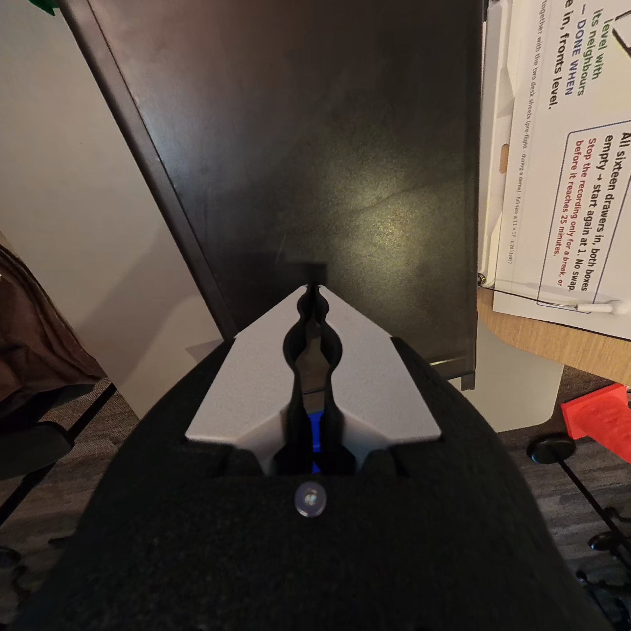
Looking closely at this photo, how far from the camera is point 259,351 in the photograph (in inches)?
3.53

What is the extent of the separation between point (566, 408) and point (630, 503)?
1.328 meters

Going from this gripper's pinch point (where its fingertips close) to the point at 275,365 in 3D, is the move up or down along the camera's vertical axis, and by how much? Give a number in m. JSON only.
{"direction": "down", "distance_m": 0.031}

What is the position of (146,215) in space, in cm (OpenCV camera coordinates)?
(-20.9, -12.4, 32.8)

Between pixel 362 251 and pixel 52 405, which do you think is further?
pixel 52 405

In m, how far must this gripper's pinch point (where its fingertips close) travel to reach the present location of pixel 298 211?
0.043

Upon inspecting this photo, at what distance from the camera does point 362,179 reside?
13.0cm

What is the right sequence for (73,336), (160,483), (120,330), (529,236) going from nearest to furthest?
1. (160,483)
2. (529,236)
3. (120,330)
4. (73,336)

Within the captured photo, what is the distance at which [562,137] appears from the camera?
176 millimetres

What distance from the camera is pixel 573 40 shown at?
15.5cm

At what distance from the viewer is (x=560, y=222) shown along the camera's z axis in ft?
0.638

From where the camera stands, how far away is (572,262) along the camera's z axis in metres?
0.198

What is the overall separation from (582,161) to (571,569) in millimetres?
3731

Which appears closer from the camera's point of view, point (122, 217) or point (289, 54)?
point (289, 54)

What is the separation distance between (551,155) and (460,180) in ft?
0.362

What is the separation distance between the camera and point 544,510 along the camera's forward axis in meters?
1.855

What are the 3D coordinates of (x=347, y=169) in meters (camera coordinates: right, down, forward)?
(0.015, -0.071, 0.128)

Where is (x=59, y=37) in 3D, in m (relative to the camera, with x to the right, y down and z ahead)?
(-0.246, -0.267, 0.254)

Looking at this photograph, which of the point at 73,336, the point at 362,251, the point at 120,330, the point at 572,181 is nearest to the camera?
the point at 362,251

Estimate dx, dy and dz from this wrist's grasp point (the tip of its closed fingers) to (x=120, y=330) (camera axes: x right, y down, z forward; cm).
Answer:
(-29.1, 3.8, 24.4)

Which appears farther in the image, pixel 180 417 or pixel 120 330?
pixel 120 330

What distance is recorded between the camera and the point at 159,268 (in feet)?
1.173

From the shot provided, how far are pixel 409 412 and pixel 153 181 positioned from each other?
0.475 feet

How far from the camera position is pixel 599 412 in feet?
4.325

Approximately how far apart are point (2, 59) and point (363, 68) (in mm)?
388

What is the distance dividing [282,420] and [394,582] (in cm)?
3.8

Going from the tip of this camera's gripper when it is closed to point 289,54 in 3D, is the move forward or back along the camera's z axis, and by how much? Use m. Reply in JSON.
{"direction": "back", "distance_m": 0.045}
